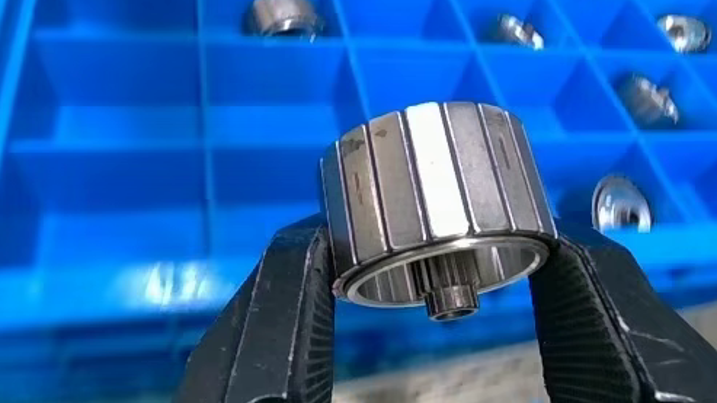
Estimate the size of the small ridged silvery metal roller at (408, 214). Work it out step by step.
Physical span ≈ 3.3 cm
Endpoints: (329, 224), (546, 198)
Span in pixels = sqrt((546 - 329)^2 + (224 - 198)^2) = 219 px
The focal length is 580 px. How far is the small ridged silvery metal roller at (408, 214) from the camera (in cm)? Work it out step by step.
Distance from the camera = focal length * physical span / span in pixels = 580 * 3.3 / 219 = 8.7 cm
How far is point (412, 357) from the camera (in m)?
0.18
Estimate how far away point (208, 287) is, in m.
0.12
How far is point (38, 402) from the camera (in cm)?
14.6
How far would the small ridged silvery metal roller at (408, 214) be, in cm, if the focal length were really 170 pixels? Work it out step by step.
Distance from the camera = focal length * physical span / span in pixels = 170 * 3.3 / 219 = 2.6 cm
